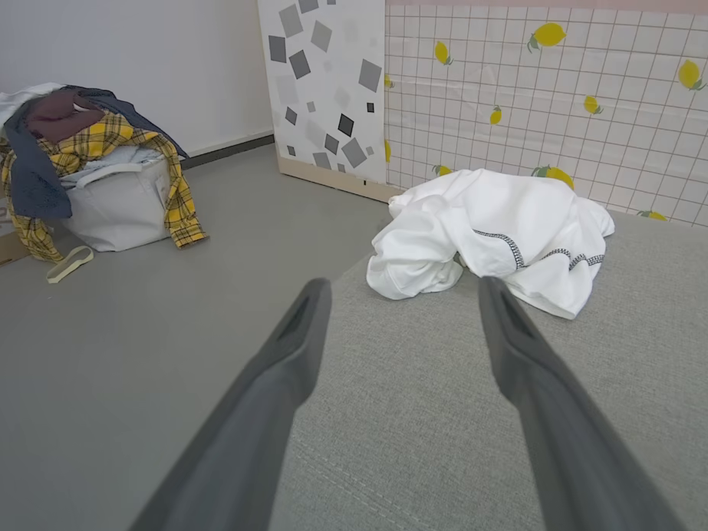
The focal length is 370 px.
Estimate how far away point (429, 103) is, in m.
1.12
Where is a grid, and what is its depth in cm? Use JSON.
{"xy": [652, 156], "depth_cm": 88.2}
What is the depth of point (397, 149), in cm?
125.0
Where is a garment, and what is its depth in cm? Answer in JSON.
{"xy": [525, 231], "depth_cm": 35.8}
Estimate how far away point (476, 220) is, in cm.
40.0
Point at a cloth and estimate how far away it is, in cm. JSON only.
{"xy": [62, 113], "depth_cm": 91.2}
